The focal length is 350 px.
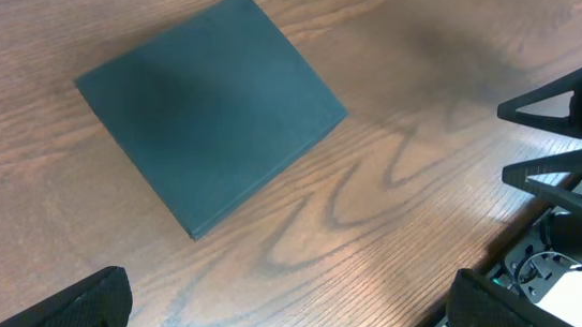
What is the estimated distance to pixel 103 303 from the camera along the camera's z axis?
8.3cm

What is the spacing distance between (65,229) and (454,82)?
550 mm

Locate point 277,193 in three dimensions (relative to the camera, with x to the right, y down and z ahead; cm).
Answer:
(-1.7, 3.6, 41.8)

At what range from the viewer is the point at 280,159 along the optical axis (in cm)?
33.7

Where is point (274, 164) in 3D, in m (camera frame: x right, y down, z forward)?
(-0.016, 0.001, 0.334)

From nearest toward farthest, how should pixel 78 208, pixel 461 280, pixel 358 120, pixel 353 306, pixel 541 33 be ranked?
pixel 461 280 < pixel 78 208 < pixel 353 306 < pixel 358 120 < pixel 541 33

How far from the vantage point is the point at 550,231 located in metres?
0.454

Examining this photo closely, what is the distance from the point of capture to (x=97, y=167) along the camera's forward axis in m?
0.375

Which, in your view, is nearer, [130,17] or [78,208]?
[78,208]

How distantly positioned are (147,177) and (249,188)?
9.0cm

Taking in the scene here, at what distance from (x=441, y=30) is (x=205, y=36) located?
393 millimetres

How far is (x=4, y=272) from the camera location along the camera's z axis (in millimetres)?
330

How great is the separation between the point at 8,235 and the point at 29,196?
4.1cm

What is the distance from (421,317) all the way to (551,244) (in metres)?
0.200

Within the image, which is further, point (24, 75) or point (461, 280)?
point (24, 75)

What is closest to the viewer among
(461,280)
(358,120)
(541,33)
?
(461,280)

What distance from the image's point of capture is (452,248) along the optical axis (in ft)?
1.502

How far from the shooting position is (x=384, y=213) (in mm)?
446

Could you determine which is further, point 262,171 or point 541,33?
point 541,33

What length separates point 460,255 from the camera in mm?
457

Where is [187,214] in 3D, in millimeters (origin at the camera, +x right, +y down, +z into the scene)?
(-90, 45, 301)

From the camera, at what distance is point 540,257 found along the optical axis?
452 mm

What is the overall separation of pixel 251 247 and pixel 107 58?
28.0 centimetres
